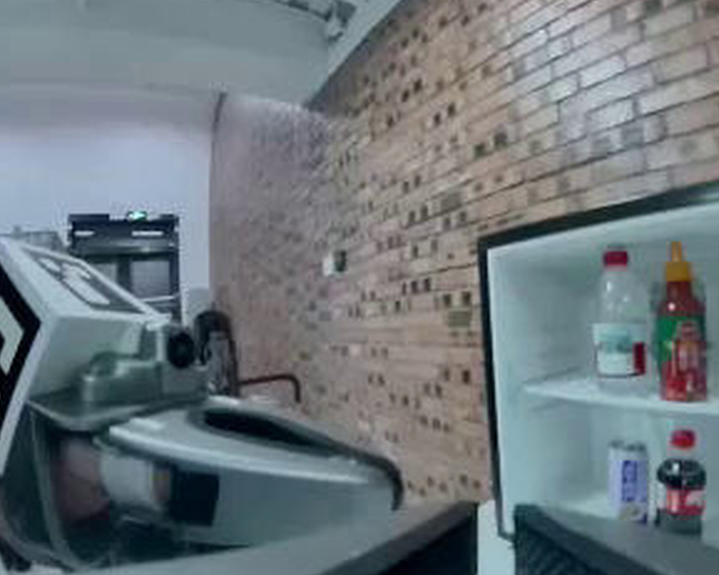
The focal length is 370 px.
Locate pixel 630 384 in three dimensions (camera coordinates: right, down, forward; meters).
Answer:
(0.298, 0.108, 0.335)

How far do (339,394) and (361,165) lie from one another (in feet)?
3.81

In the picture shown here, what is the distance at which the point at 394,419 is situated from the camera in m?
1.52

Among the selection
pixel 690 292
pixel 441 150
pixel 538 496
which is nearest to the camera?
pixel 690 292

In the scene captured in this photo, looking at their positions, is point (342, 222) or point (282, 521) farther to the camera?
point (342, 222)

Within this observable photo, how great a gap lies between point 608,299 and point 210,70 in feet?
8.22

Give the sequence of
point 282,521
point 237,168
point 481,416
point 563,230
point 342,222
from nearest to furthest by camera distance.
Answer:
point 282,521 < point 563,230 < point 481,416 < point 342,222 < point 237,168

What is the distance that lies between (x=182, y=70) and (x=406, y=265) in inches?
73.30

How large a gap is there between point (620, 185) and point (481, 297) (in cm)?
45.9

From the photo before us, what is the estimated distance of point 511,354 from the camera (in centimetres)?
48.4

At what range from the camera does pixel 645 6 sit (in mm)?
566

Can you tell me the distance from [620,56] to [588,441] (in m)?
0.83

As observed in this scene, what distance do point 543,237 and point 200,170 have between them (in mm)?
7293

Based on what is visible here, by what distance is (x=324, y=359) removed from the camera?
7.163ft

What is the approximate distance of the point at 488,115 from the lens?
101.3 cm

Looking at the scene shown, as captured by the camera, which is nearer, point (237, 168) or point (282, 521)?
point (282, 521)

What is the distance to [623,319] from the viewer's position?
34.8cm

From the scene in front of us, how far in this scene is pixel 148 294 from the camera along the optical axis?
6.72m

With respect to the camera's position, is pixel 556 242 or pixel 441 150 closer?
pixel 556 242

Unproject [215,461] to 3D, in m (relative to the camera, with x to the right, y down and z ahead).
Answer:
(-0.049, 0.054, 0.117)

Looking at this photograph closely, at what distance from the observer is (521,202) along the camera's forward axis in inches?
35.62

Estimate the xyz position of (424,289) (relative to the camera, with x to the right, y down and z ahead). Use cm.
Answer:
(22.0, 0.7, 129.6)

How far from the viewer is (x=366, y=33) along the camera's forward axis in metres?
1.76
